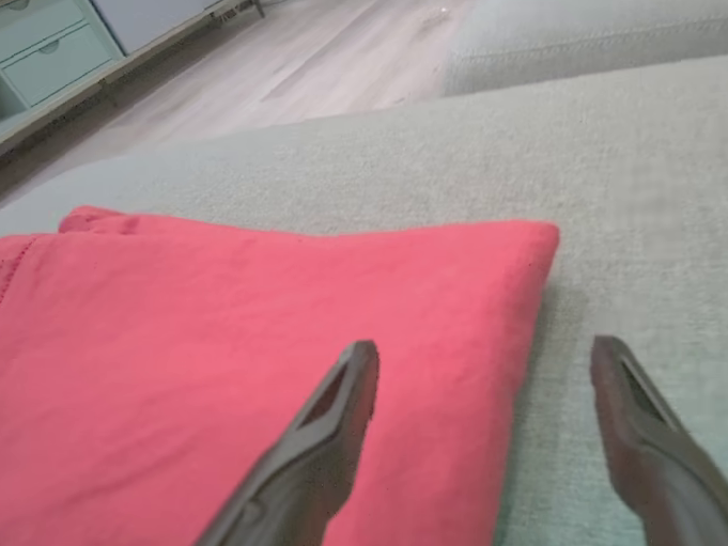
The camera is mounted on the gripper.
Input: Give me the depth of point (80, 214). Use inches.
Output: 10.1 inches.
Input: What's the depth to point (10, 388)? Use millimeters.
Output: Roughly 190 millimeters.
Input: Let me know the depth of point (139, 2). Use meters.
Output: Roughly 2.420 meters from the viewpoint.
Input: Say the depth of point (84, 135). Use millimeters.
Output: That's 2286 millimeters.
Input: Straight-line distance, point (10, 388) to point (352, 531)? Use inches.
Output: 5.4 inches or so.
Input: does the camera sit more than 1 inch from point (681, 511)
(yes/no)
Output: Yes.
